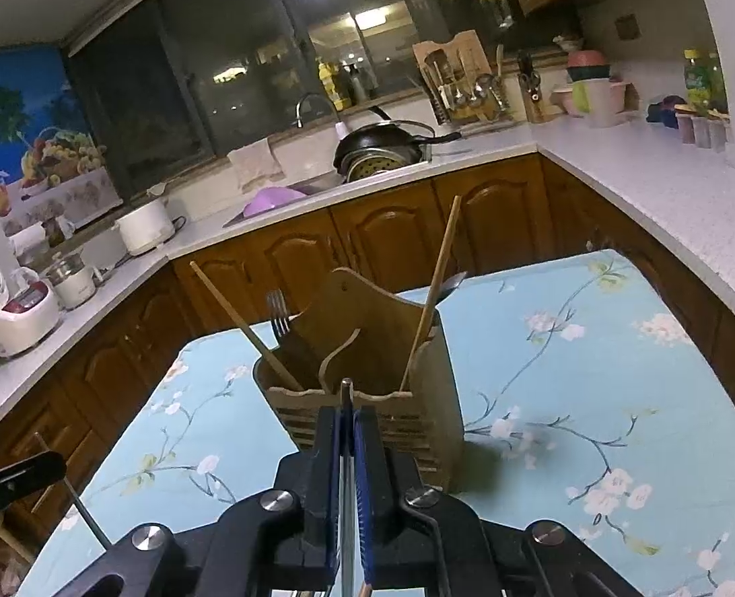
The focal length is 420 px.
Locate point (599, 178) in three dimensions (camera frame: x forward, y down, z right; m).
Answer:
(0.697, -0.235, 0.455)

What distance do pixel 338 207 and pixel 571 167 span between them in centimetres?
75.5

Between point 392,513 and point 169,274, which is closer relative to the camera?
point 392,513

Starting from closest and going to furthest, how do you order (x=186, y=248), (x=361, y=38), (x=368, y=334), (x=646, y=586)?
(x=646, y=586), (x=368, y=334), (x=186, y=248), (x=361, y=38)

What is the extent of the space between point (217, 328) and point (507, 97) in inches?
60.54

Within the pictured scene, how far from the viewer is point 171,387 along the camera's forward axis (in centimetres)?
63.2

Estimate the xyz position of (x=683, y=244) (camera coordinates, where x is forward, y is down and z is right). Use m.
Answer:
(0.414, -0.071, 0.405)

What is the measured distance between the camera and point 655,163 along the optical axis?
0.685 metres

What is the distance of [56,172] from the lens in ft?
5.425

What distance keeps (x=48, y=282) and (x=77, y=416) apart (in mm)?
534

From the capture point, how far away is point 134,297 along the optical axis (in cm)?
132.6

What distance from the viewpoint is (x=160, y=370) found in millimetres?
1368

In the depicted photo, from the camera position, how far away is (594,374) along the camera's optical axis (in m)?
0.370

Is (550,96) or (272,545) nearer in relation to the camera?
(272,545)

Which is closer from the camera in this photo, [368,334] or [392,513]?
[392,513]

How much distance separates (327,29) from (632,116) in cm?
138.2

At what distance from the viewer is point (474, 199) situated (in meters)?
1.264

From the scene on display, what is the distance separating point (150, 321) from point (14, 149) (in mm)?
1252

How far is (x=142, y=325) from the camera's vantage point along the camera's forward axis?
133.4 centimetres

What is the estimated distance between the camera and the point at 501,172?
1207 mm

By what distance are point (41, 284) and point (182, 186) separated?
1.016m

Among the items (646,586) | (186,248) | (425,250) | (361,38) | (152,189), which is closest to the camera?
(646,586)

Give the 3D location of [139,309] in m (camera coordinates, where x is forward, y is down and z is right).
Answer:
(1.339, 0.037, -0.819)
